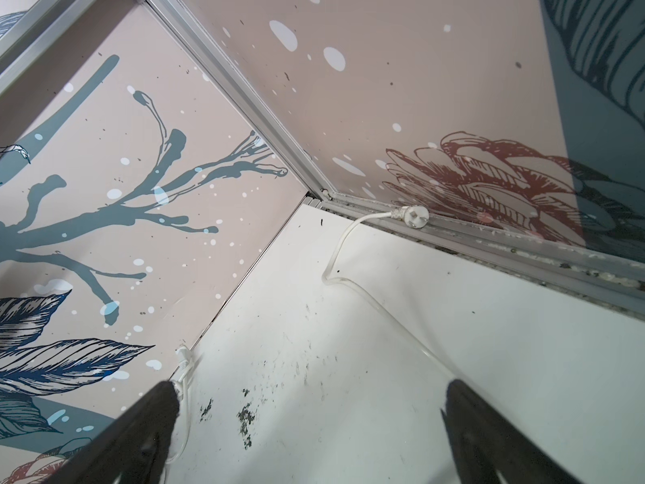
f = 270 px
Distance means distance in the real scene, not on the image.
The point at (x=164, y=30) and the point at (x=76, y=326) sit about 46.3cm from each other.
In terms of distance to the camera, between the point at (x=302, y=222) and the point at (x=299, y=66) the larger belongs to the point at (x=302, y=222).
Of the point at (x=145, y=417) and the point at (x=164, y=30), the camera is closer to the point at (x=145, y=417).
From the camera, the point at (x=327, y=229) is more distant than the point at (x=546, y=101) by 27.6cm.
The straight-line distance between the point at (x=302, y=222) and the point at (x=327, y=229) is 7.5cm.
